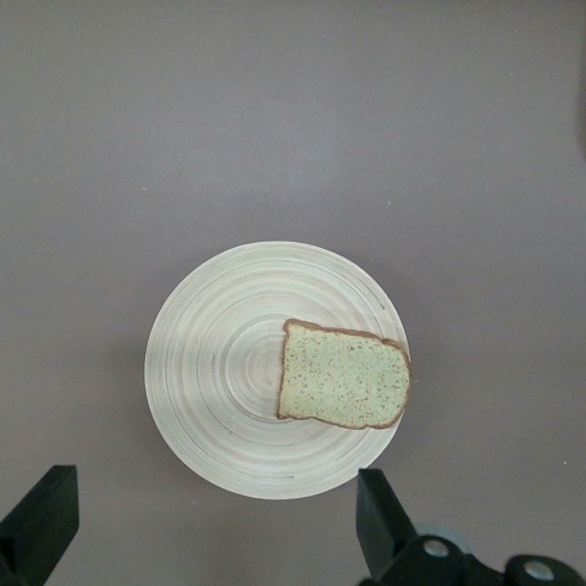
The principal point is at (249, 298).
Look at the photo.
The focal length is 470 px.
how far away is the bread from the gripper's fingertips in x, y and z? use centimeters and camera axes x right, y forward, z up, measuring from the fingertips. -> 11.8, 35.4, -2.5
